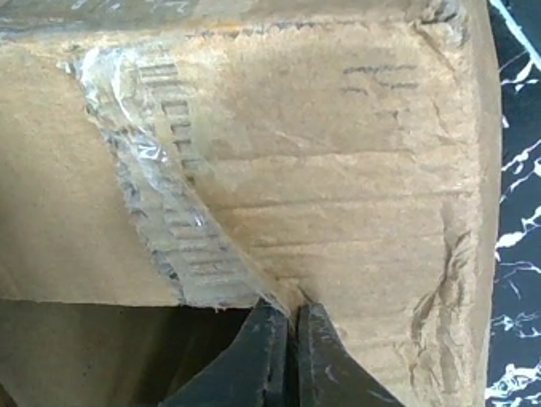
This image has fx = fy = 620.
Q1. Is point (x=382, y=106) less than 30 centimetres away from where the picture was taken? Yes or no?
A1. Yes

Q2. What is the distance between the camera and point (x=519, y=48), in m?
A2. About 0.276 metres

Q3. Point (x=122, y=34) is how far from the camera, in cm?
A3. About 11.2 centimetres

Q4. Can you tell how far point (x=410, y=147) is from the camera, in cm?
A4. About 11.6 centimetres

